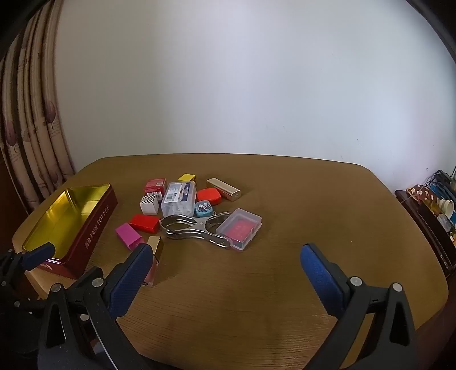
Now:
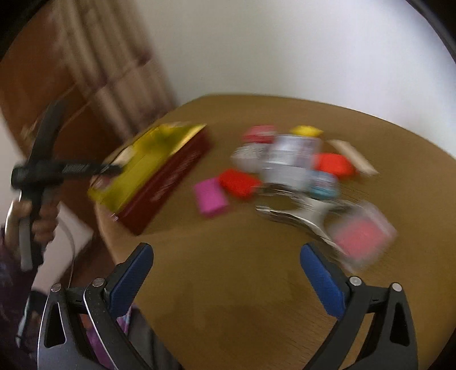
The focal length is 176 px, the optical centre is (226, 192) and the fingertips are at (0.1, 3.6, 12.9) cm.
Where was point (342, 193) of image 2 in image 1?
[219, 209]
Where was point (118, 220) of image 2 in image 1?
[62, 265]
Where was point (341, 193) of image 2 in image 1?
[218, 210]
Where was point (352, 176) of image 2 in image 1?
[223, 198]
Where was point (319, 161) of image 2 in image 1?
[199, 195]
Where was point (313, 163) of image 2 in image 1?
[195, 197]
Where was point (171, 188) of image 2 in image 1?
[95, 237]
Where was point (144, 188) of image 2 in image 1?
[76, 239]
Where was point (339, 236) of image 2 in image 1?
[223, 233]
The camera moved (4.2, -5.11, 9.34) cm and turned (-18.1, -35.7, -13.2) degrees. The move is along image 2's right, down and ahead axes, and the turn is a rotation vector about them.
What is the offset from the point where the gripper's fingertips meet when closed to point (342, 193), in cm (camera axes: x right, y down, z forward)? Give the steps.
In image 1: (219, 209)
Lens distortion: large, but it has little effect on this depth
Without the rotation = (219, 209) rotated by (18.1, 35.7, 13.2) degrees = (346, 162)
Disparity in y = 162 - 193 = -31 px
Pixels from centre = 162 - 192 = -30 px
Depth = (focal length * move down - pixels from centre * move ahead) / disparity = (176 * (-5.11) - (-30) * 9.34) / (-31) = (-899.36 - (-280.2)) / (-31) = -619.16 / (-31) = 20.0 cm
Right of the camera: about 15.8 cm
Down from the camera: about 0.1 cm
From the fingertips = (right, down, depth) - fingertips = (15.8, 0.1, 20.0) - (0.1, 3.6, 12.9) = (15.7, -3.5, 7.1) cm
Would the fingertips close on that exact spot? no
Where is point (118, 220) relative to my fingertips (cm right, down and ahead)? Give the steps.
In image 1: (62, 265)
Lens distortion: too large to triangulate
Depth by eye: about 22.1 cm
Right of the camera: about -15.9 cm
Down from the camera: about 4.1 cm
From the fingertips = (right, down, depth) - fingertips = (-15.9, 4.1, 22.1) - (0.1, 3.6, 12.9) = (-16.0, 0.5, 9.2) cm
Would the fingertips close on that exact spot? no
